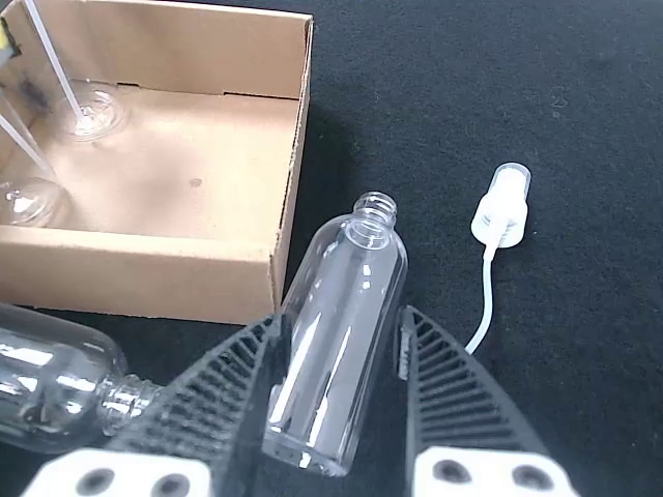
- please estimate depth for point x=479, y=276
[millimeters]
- Around 216 millimeters
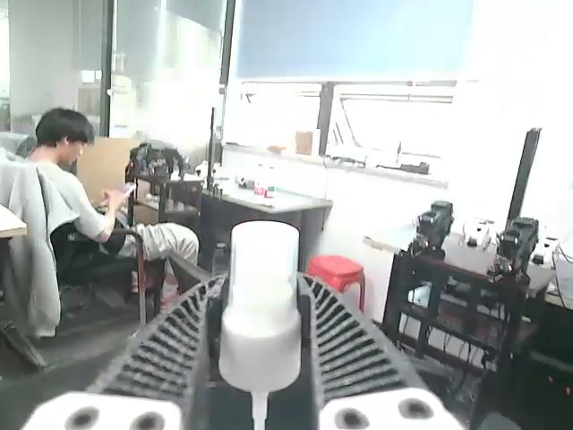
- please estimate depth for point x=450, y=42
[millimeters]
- Around 2050 millimeters
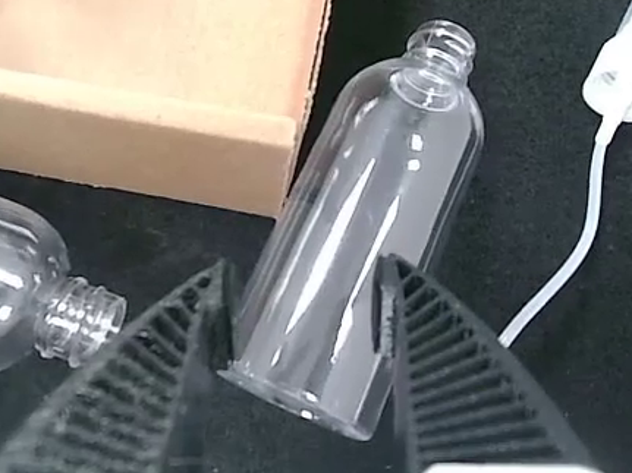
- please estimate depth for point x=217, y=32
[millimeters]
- Around 205 millimeters
